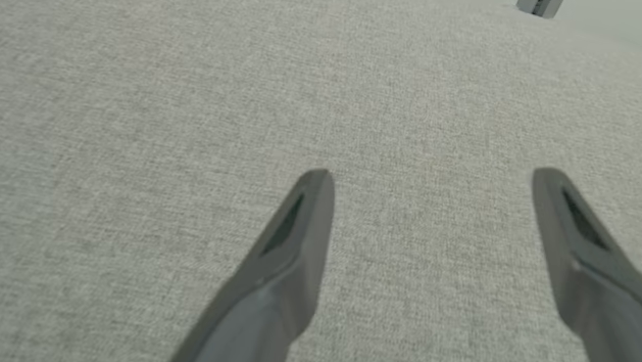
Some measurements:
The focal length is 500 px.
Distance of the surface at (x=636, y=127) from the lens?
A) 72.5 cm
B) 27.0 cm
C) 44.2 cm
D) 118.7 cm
B) 27.0 cm
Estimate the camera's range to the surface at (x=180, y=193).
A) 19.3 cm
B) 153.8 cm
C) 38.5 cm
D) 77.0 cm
A) 19.3 cm
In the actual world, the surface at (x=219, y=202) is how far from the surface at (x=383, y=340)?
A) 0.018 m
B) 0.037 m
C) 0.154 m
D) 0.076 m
D) 0.076 m
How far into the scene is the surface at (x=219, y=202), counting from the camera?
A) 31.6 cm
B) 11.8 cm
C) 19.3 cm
C) 19.3 cm
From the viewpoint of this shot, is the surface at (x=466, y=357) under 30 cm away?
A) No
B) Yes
B) Yes
